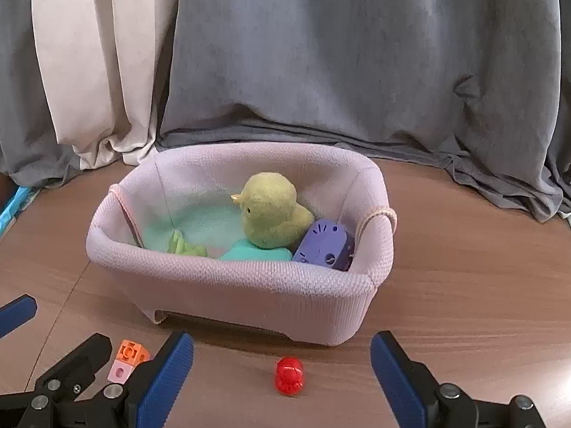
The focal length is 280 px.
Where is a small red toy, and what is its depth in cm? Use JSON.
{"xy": [288, 375], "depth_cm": 19.3}
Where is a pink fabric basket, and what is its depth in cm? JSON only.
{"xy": [244, 286], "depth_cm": 15.9}
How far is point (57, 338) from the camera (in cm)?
24.2
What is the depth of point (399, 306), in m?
0.258
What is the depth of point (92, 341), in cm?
11.8
